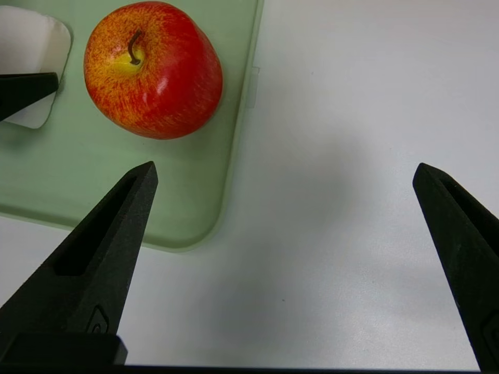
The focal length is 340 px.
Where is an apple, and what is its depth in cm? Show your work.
Location: (154, 70)
Endpoints: (97, 107), (207, 37)
Size in the image = sqrt((207 - 97)^2 + (107 - 37)^2) = 130 px
Real size ≈ 7.5 cm
Distance = focal length * real size / size in the image = 340 * 7.5 / 130 = 19.6 cm
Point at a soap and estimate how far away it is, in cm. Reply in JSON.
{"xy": [20, 38], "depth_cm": 25.1}
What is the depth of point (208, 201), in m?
0.241
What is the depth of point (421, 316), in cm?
21.0
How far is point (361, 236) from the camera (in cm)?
22.1
